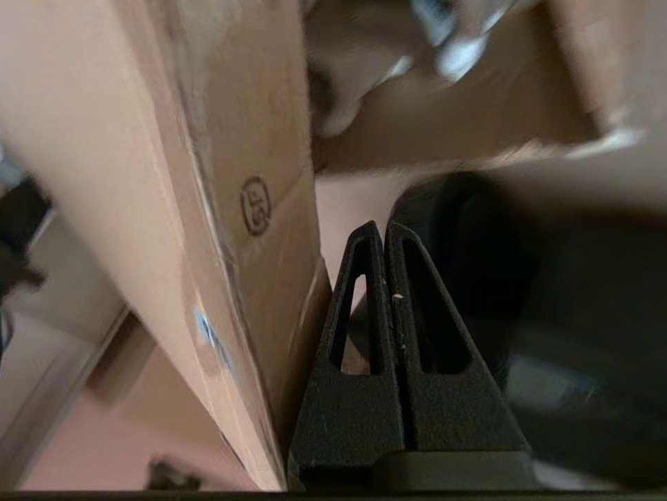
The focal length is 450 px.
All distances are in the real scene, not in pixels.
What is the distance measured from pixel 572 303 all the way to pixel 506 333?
84 millimetres

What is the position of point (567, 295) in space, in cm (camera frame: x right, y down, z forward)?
(16.4, 3.1, 30.9)

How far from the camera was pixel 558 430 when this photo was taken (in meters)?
0.227

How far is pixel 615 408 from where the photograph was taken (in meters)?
0.229

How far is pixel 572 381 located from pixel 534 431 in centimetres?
3.4

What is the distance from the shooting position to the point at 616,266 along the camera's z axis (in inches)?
12.26

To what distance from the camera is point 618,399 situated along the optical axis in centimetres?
23.0

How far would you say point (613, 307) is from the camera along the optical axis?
29.1cm

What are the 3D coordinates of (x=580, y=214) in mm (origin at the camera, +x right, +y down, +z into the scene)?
(200, -29, 357)

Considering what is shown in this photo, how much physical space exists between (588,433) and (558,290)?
0.115 metres

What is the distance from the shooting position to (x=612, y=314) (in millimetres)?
289

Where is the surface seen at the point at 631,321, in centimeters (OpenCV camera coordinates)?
(19.2, 4.5, 28.2)

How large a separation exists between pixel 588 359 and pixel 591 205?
166mm

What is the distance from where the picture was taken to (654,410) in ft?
0.744

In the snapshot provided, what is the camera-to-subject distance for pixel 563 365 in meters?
0.239

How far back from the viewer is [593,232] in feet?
1.107
